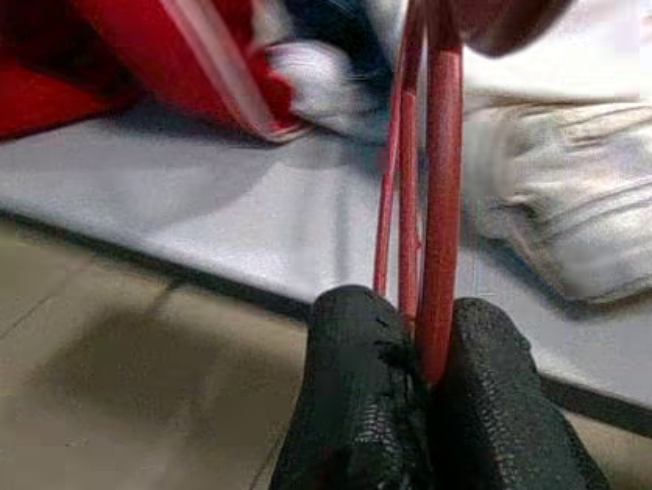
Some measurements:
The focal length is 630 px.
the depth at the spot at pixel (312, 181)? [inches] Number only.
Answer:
11.9
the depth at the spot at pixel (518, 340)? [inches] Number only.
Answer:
3.0
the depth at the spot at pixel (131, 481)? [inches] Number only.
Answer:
36.0
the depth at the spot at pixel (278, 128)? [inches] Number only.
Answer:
12.6
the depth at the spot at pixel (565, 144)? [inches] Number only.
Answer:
8.8
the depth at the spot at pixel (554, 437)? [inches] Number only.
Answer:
2.4
